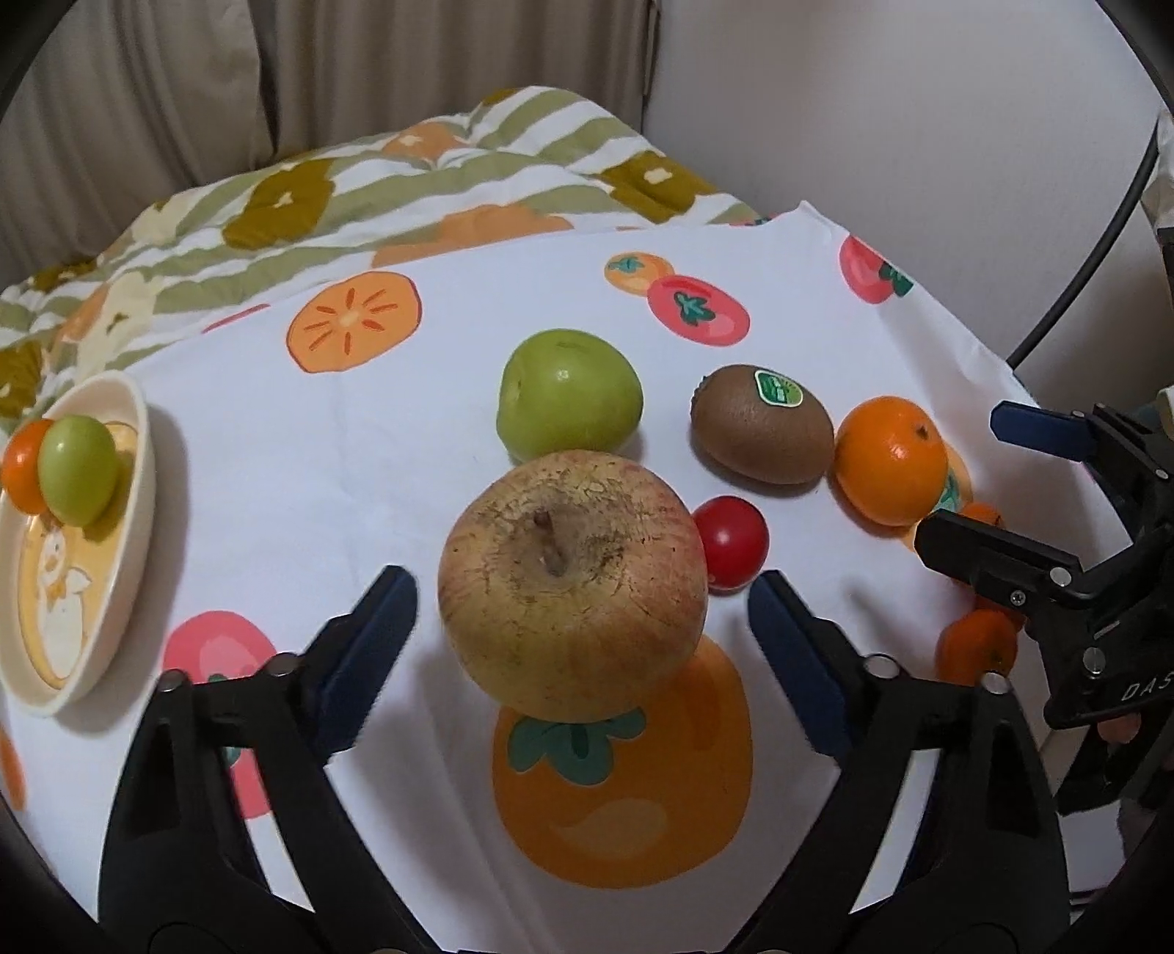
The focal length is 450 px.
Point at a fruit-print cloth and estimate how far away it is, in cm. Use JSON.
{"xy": [412, 456], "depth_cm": 17.4}
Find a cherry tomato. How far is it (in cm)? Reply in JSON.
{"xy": [731, 544], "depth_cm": 13.9}
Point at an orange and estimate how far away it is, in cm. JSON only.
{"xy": [890, 459], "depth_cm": 14.9}
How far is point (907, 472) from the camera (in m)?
0.146
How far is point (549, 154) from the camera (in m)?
0.768
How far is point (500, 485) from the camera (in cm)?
11.4
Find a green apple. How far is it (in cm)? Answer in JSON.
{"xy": [569, 401], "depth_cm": 14.6}
